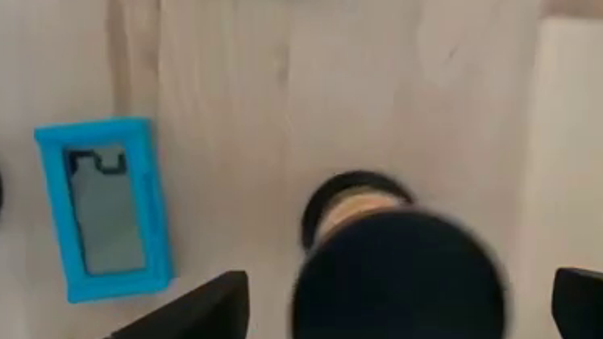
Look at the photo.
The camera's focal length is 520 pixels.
> Suppose someone rolled the flat teal rectangle directly at the black hourglass-shaped cylinder at pixel <394, 304>. Would it head toward the left or right of the photo?
right
> Of the black hourglass-shaped cylinder at pixel <394, 304> or the flat teal rectangle, which would a right-moving sweep hit last?
the black hourglass-shaped cylinder
> Assuming they are the same real size, which would fill more of this camera's frame, the flat teal rectangle or the black hourglass-shaped cylinder at pixel <394, 304>?
the black hourglass-shaped cylinder
